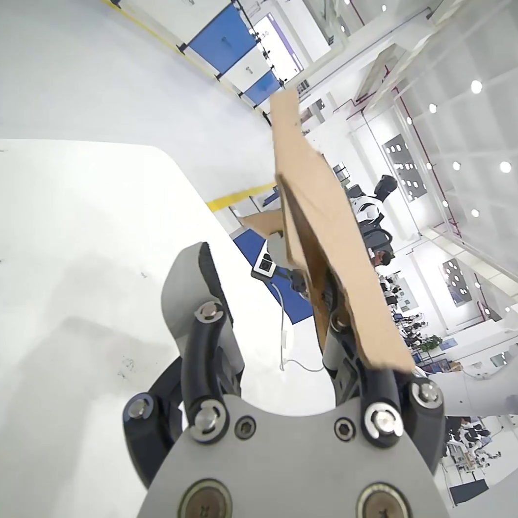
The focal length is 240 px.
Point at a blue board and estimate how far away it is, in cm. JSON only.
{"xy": [225, 40], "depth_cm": 368.8}
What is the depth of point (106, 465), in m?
0.206
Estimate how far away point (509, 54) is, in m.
4.528
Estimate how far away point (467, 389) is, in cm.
44.8
